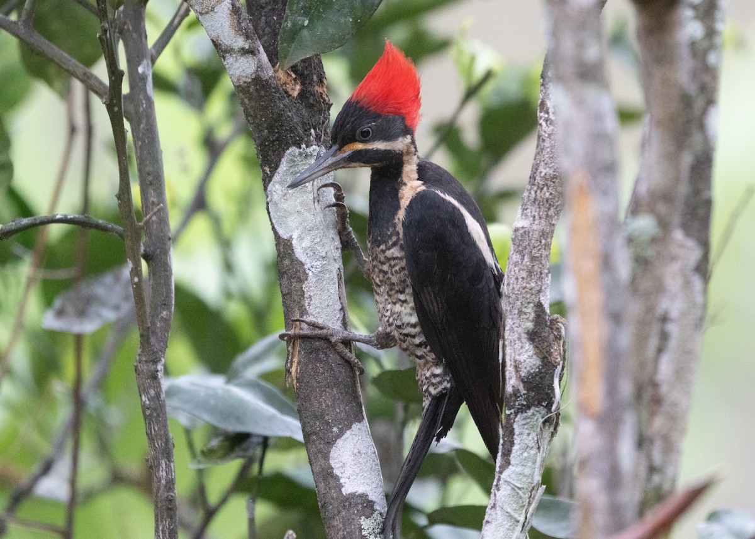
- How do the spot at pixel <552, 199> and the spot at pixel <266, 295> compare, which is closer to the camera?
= spot at pixel <552, 199>
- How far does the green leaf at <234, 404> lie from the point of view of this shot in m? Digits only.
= 0.706
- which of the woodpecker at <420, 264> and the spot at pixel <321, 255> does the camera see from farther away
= woodpecker at <420, 264>
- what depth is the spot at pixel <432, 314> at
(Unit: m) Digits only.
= 0.802
